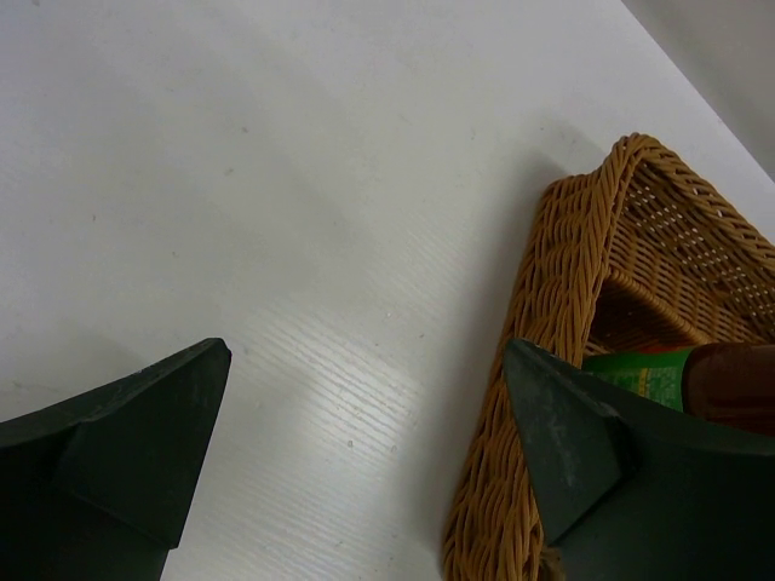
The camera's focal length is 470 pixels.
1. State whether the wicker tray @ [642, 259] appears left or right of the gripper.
right
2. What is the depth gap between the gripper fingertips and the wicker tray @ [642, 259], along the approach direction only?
0.156 m
